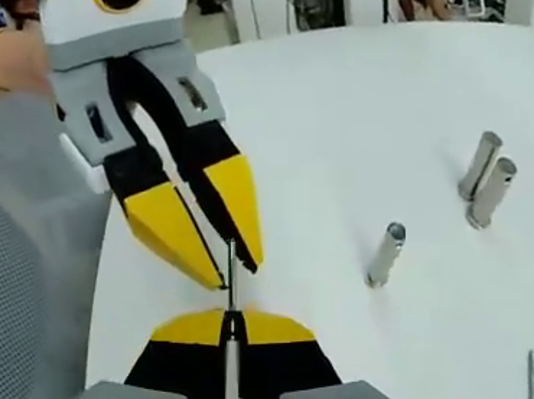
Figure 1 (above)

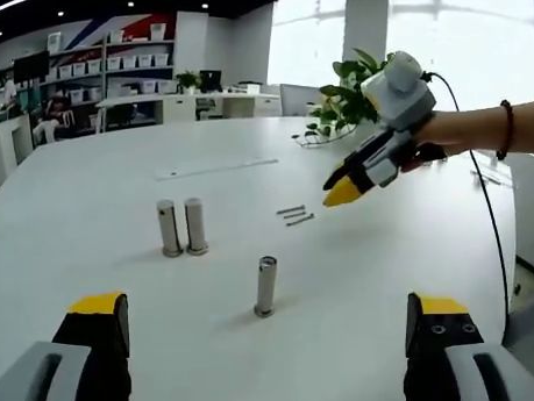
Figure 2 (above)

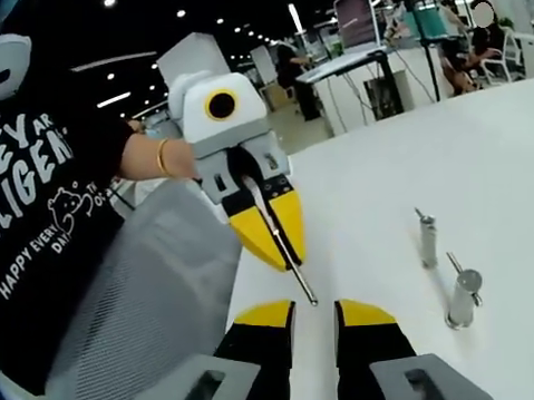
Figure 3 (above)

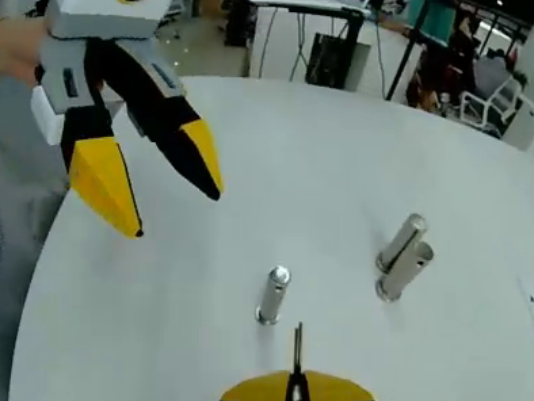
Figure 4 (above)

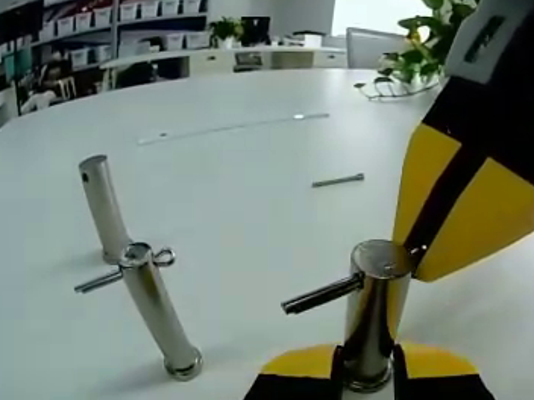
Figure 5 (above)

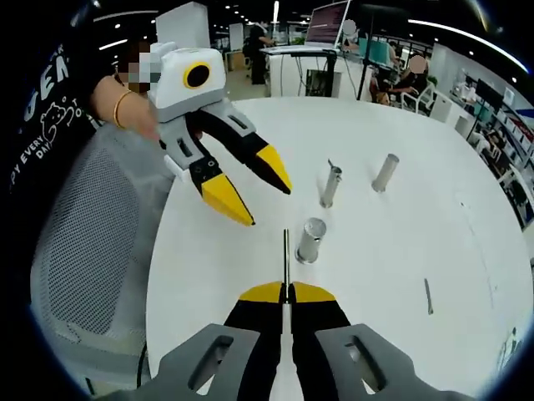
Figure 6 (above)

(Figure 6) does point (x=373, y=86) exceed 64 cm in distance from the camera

Yep

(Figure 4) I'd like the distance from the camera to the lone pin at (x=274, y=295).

17.3 cm

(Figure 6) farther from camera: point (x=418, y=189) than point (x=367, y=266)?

Yep

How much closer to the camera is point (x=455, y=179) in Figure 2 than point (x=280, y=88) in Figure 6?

108.3 cm

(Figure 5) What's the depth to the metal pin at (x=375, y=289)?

9.0 cm

